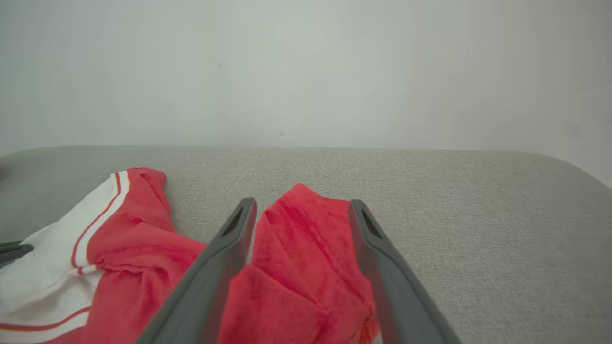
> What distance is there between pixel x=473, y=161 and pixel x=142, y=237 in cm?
Roughly 37.9 cm in a straight line.
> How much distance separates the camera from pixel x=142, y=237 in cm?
It's 15.3 cm away.
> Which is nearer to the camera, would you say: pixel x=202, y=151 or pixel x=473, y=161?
Looks like pixel x=473, y=161.
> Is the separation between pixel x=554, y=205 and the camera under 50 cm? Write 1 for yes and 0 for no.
1
